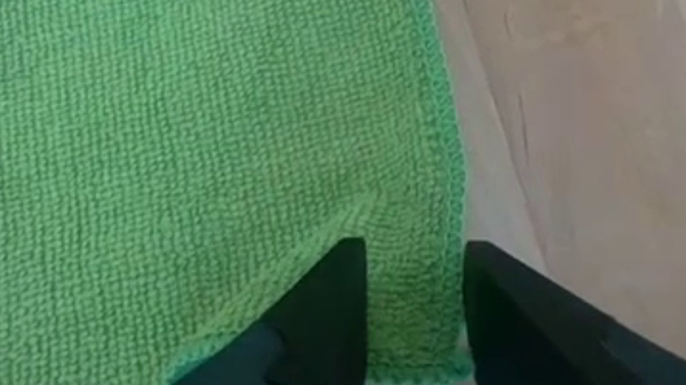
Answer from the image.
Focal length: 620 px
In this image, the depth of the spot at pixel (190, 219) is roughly 127 millimeters.
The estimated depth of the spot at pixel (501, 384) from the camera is 86 millimeters.
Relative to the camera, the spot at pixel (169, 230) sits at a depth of 126 millimeters.
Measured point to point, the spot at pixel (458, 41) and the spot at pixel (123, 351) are 97 millimeters apart.
